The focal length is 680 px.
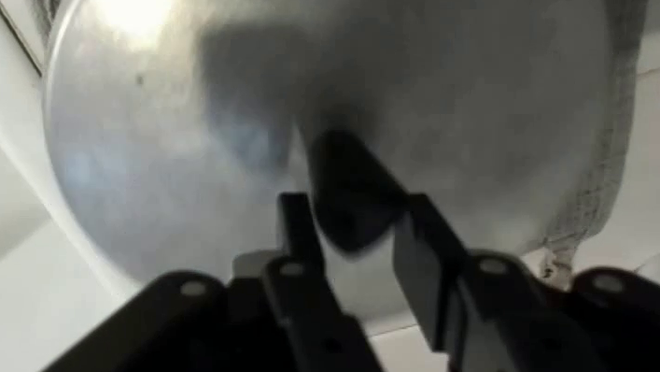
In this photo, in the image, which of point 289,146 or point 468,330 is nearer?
point 468,330

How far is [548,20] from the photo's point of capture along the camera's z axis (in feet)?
0.600

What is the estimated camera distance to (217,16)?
0.166 metres

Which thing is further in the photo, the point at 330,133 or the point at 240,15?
the point at 330,133

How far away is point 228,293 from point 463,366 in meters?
0.045

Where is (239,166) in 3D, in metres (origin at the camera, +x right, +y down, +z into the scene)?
(-0.026, -0.005, 0.191)

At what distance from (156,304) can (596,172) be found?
202 mm

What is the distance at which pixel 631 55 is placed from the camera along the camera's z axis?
0.794 feet

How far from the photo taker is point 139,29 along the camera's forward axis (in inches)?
6.46

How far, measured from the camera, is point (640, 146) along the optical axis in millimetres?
279

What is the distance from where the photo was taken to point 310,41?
17.4 cm

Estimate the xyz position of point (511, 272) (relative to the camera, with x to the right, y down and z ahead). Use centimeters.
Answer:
(3.3, 1.6, 13.3)

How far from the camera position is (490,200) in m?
0.212

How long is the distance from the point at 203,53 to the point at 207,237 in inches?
2.33

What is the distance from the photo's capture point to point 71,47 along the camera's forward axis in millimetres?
163

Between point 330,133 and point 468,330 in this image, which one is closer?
point 468,330

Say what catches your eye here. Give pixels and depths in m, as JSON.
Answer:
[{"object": "round grey metal lid", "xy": [329, 67], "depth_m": 0.179}]

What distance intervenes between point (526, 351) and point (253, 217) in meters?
0.113
